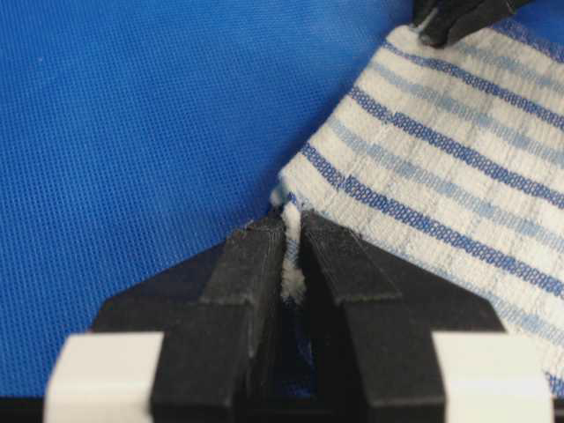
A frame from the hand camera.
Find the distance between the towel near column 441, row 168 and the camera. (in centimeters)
About 17.3 centimeters from the camera.
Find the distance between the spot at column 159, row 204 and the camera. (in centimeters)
About 15.4 centimeters from the camera.
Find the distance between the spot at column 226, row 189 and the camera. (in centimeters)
About 15.7 centimeters from the camera.
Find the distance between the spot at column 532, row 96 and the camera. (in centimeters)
About 18.2 centimeters from the camera.
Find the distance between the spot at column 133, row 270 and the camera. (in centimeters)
About 15.1 centimeters from the camera.
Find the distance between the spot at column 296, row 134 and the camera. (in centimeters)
About 16.8 centimeters from the camera.
